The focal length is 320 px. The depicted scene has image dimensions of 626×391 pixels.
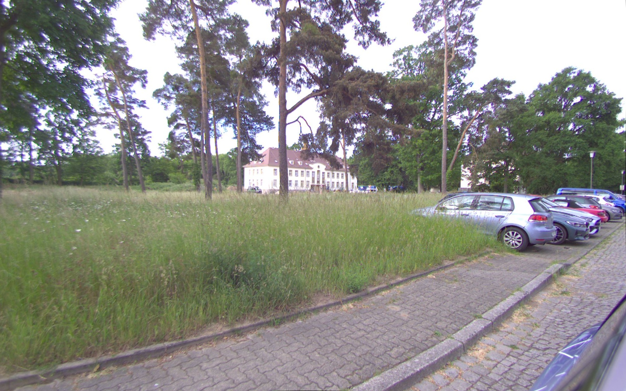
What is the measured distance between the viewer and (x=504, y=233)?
7.79 m

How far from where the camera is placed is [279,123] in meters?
15.5

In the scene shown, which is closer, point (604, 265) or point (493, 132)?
point (604, 265)

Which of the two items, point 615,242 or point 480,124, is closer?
point 615,242

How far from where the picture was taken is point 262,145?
55.3 metres

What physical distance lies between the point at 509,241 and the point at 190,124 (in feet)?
179

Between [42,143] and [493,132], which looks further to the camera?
[42,143]

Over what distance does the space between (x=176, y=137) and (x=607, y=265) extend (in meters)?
56.1

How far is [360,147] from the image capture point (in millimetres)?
14591

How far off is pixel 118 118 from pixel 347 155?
41.5 metres

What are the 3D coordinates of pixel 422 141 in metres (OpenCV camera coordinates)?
(21.35, -9.15, 60.67)

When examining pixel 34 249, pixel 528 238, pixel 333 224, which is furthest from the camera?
pixel 528 238

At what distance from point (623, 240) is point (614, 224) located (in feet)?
24.1

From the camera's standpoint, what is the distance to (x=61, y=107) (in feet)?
52.4

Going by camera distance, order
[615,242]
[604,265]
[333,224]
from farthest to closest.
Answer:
[615,242], [604,265], [333,224]

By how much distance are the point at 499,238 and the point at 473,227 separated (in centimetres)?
64

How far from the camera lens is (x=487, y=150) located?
180 feet

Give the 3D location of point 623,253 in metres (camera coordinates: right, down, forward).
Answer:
(7.85, 1.48, 8.07)

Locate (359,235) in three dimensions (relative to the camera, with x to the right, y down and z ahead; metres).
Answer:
(0.88, 0.72, 5.57)

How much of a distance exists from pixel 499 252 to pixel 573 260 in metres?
1.49

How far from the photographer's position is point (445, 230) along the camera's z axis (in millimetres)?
7044

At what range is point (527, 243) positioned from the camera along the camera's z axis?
26.6 ft

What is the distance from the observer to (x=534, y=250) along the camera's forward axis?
27.2 ft
